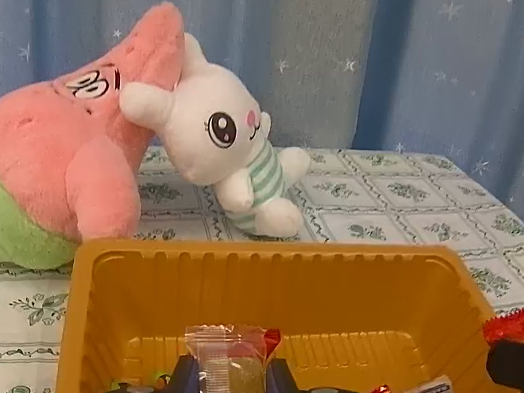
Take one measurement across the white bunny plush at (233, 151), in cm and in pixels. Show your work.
Real span ≈ 15.6 cm
Endpoints: (174, 89), (302, 223)
Span in pixels = √((302 - 174)² + (223 - 89)²) = 185 px
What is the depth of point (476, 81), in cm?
65.8
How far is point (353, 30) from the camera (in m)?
0.558
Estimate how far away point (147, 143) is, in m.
0.409
